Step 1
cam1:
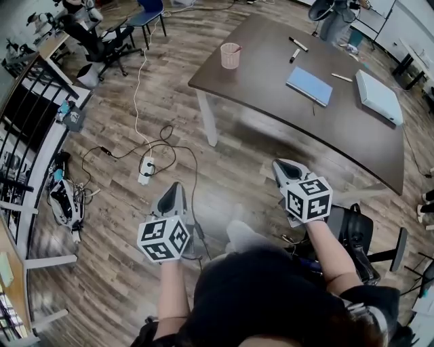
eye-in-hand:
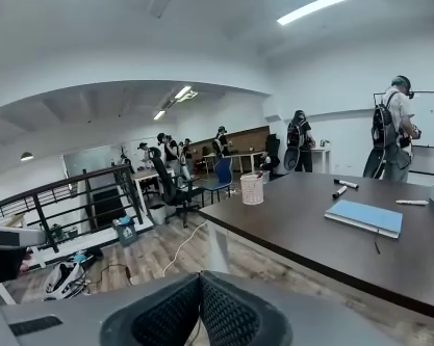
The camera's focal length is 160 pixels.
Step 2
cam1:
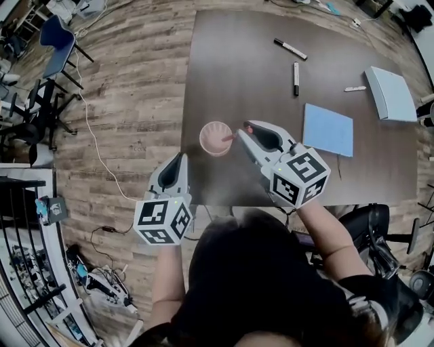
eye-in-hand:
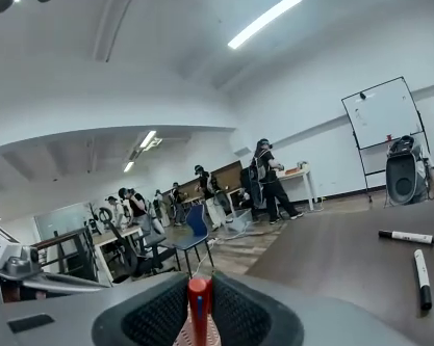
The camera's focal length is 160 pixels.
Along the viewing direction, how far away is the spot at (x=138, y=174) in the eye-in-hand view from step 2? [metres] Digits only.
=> 5.42
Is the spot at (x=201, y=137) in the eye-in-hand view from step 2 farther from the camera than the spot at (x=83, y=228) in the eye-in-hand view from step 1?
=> Yes
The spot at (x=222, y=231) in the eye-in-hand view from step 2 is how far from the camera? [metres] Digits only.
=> 3.21
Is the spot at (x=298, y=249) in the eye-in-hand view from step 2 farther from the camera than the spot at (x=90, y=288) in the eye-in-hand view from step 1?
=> No
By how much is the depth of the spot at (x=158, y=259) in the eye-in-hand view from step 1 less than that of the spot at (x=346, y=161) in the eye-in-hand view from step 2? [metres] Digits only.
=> 1.16
